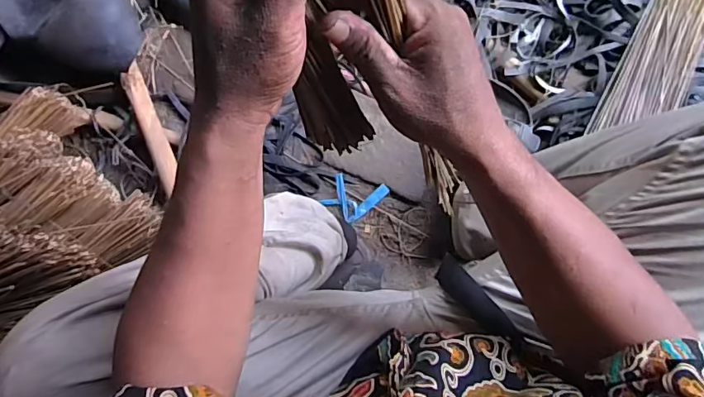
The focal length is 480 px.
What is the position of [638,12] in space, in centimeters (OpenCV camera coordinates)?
(45.2, -29.3, 75.2)

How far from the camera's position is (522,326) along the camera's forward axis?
1.474ft

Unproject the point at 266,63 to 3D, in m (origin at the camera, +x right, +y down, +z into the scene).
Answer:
(-0.047, -0.074, 0.261)

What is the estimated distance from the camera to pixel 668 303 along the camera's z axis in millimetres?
340

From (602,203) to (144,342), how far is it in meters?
0.402

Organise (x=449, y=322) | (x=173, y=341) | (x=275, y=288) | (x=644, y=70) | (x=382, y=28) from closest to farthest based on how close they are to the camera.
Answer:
(x=382, y=28), (x=173, y=341), (x=449, y=322), (x=275, y=288), (x=644, y=70)

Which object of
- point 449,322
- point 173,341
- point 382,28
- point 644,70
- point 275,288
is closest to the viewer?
point 382,28

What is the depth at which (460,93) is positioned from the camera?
29.3 cm

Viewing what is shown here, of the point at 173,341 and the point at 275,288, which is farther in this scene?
the point at 275,288

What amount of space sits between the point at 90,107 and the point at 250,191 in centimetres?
53.1

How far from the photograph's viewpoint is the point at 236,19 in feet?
0.838

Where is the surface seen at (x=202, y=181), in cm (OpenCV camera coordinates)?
(-9.3, -1.0, 29.5)

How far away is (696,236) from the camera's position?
388mm

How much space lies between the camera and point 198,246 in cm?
30.8

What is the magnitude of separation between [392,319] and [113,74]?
52.2 cm

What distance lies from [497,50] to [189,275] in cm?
66.5

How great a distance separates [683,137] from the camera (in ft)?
1.338

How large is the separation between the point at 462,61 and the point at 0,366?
423 millimetres

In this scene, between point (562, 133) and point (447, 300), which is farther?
point (562, 133)

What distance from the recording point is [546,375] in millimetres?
388

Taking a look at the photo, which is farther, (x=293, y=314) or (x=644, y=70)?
(x=644, y=70)

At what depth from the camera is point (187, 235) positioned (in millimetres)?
304

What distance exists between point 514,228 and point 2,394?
416mm
